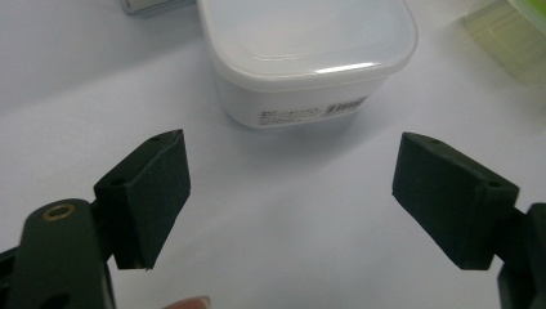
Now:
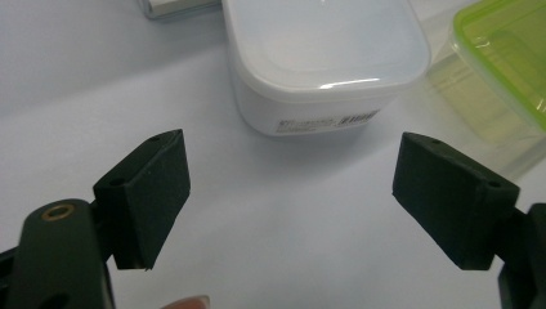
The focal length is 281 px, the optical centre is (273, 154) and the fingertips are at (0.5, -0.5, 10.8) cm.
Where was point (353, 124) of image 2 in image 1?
[341, 112]
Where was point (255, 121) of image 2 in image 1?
[237, 114]
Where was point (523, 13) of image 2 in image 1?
out of view
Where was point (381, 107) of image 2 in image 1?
[370, 92]
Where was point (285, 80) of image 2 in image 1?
[262, 69]
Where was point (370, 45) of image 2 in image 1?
[353, 27]
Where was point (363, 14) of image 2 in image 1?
out of view
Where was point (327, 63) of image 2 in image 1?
[307, 49]
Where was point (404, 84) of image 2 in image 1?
[393, 65]
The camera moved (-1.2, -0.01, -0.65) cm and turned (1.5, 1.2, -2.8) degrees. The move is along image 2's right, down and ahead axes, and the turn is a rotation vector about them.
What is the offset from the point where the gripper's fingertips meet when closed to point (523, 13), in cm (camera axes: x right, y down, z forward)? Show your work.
Same point in image 1: out of view, so can't triangulate
Depth: about 21.2 cm
Right of the camera: about 19.1 cm
Down from the camera: about -10.8 cm
Offset = (right, down, depth) - fingertips = (19.1, -10.8, 21.2) - (0.5, -0.5, 10.8) = (18.6, -10.3, 10.4) cm
Is that point where the fingertips would close? no
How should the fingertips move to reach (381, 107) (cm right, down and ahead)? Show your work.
Same point in image 1: (370, 92)
Lens distortion: small
Corrected for the turn = (370, 92) rotated by (-1.5, -1.2, 2.8) degrees = (366, 105)
Shift in x = 366 - 381 = -15 px
Pixels from centre = 366 - 273 = 93 px
Depth = (focal length * move right - pixels from centre * move ahead) / shift = (281 * (-1.2) - 93 * (-0.65)) / (-15) = (-337.2 - (-60.45)) / (-15) = -276.75 / (-15) = 18.4 cm
Right of the camera = (x - centre x) * depth / focal length = (381 - 273) * 18.4 / 281 = 7.1 cm
Down from the camera = (y - centre y) * depth / focal length = (107 - 154) * 18.4 / 281 = -3.1 cm
Offset = (right, down, depth) - fingertips = (7.1, -3.1, 18.4) - (0.5, -0.5, 10.8) = (6.6, -2.6, 7.6) cm
Is that point where the fingertips would close? no
